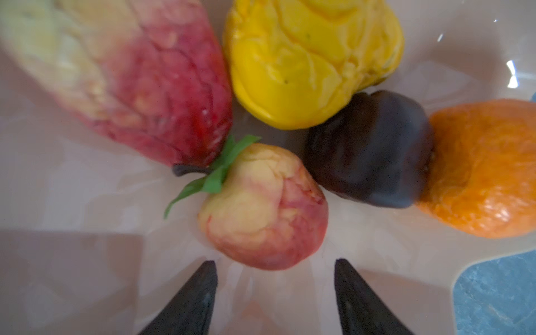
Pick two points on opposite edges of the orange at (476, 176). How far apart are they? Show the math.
True size: about 6.5 cm
Opposite edges: (476, 103), (476, 235)
Size in the image = 235 - 103 = 132 px
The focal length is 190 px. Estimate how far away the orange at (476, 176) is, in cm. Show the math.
Distance from the camera = focal length * true size / size in the image = 190 * 6.5 / 132 = 9.4 cm
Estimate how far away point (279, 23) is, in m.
0.063
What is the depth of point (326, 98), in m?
0.075
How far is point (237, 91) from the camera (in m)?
0.077
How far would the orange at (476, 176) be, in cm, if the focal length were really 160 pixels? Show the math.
Distance from the camera = focal length * true size / size in the image = 160 * 6.5 / 132 = 7.9 cm
